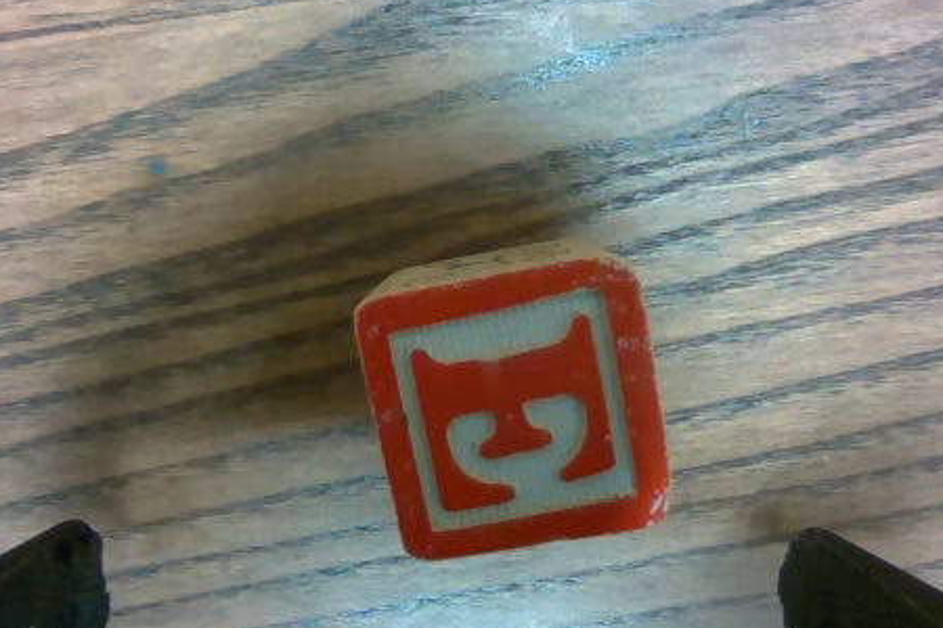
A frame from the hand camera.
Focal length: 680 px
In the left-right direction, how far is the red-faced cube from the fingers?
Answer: right 0.005 metres
